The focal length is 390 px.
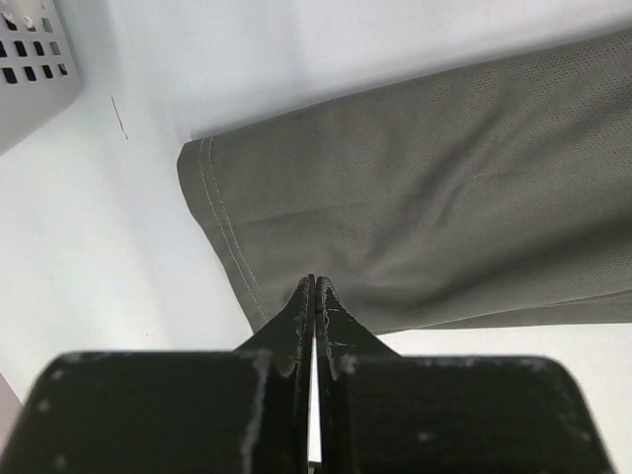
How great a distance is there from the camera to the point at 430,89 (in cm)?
19.1

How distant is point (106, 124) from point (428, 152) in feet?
0.643

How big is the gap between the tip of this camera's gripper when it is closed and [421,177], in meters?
0.098

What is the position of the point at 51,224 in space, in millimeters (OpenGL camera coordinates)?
(-202, 12, -288)

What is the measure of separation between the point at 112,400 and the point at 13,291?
1.286ft

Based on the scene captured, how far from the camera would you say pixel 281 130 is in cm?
21.6

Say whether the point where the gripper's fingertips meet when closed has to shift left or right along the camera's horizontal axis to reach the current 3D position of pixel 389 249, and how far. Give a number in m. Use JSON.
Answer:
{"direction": "right", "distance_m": 0.044}

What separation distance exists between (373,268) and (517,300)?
88mm

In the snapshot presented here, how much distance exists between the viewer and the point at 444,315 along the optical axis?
0.240 metres

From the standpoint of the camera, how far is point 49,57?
0.197 meters

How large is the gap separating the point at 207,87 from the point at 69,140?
0.358 ft

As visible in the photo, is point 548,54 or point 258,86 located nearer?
point 548,54

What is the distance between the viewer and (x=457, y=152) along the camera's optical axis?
0.656ft

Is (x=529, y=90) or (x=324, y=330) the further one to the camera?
(x=529, y=90)

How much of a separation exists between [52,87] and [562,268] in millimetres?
291

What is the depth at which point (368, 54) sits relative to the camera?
191mm

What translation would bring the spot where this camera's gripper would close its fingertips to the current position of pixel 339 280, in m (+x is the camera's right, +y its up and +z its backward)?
(0.014, -0.008, -0.097)

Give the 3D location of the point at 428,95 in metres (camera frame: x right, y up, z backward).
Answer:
(0.054, 0.072, -0.192)

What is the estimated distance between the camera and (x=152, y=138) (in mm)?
238

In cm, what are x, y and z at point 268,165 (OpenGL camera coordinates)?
(-3.0, 4.4, -22.6)

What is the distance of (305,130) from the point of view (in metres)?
0.214

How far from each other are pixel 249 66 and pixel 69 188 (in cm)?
16.2

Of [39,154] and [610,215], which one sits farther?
[39,154]

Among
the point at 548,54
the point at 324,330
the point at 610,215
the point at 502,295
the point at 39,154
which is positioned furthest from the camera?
the point at 39,154

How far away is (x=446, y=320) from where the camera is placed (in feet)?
0.795

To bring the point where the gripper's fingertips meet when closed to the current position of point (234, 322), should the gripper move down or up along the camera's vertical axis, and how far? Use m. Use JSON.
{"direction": "down", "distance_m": 0.045}

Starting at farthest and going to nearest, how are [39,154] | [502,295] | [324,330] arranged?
[39,154] → [502,295] → [324,330]
